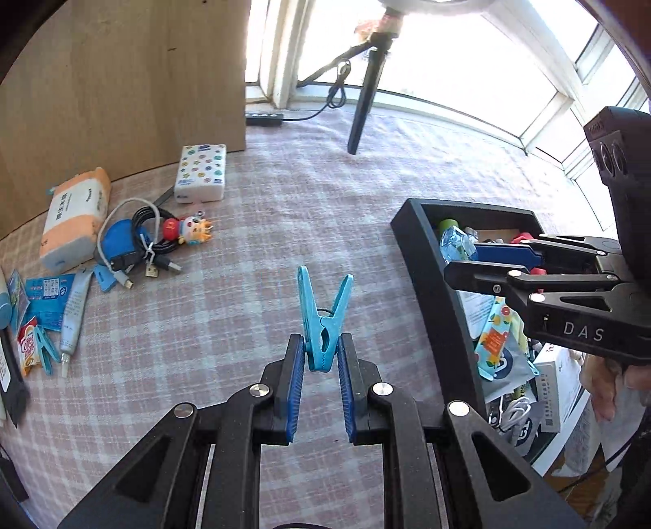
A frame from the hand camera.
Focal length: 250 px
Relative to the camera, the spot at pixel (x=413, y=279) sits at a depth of 23.7 cm.
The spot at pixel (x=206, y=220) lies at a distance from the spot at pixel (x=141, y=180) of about 11.1 cm.
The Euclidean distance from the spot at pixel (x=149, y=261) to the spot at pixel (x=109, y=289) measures 5.5 cm.
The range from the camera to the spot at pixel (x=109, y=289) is 16.9 cm.
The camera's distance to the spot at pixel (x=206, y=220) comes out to 21.6 cm.
